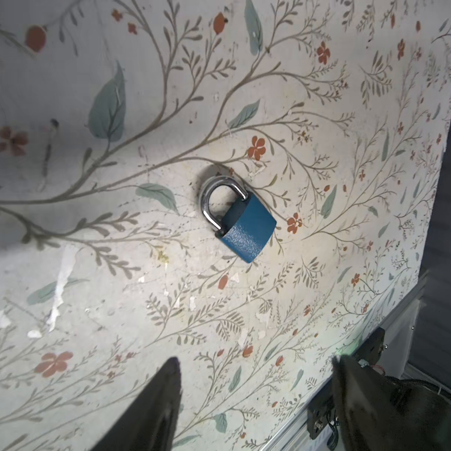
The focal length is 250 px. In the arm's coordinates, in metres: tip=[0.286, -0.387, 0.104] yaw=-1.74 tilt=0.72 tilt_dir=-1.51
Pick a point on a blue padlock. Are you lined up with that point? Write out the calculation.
Blue padlock: pixel (246, 227)
Where the gripper would land if lowered straight down: (163, 278)
Error right in the image ≈ 0.052 m
Error up in the image ≈ 0.024 m
Image right, in the arm's axes = (cos(yaw), sin(yaw)) = (cos(-1.74), sin(-1.74)) = (-0.168, -0.986)
Image up, in the arm's axes = (-sin(yaw), cos(yaw)) = (0.986, -0.168)
Move = error right · image right + error up · image up = 0.052 · (-0.168, -0.986) + 0.024 · (0.986, -0.168) = (0.015, -0.055) m
Target = tip + move = (0.286, -0.387) + (0.015, -0.055) = (0.301, -0.442) m
Distance to move = √(0.015² + (-0.055)²) = 0.057 m
Lined up (within 0.02 m)? 0.057 ≥ 0.02, so no
